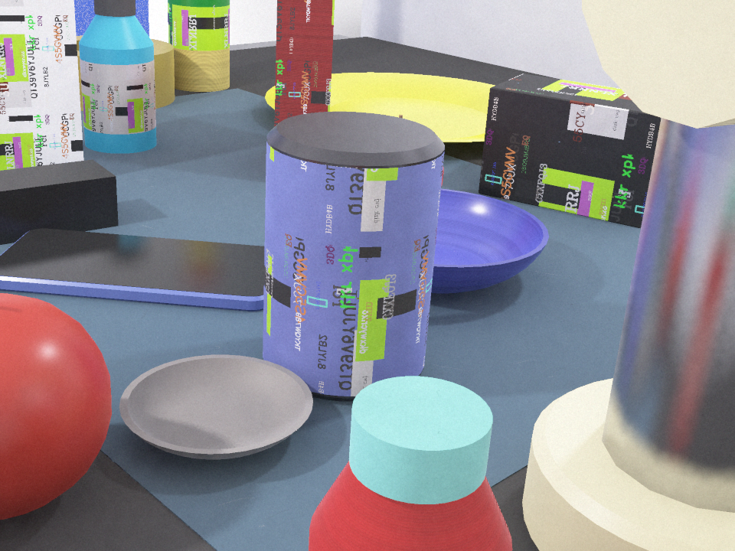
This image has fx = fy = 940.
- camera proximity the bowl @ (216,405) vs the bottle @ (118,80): the bowl
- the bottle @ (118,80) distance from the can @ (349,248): 0.395 m
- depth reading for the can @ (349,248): 0.372 m
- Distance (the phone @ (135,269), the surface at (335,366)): 0.158 m
